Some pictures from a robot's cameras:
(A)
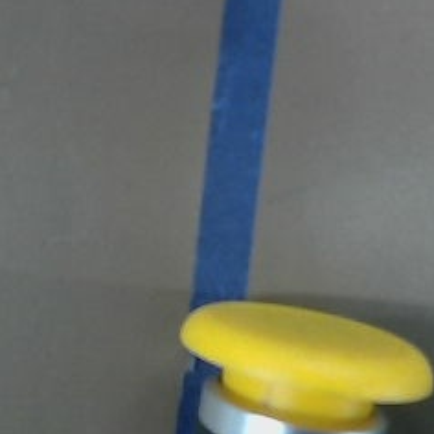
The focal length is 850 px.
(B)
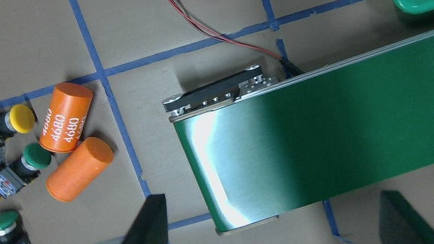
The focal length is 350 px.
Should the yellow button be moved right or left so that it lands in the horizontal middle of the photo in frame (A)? left
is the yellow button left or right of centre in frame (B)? left
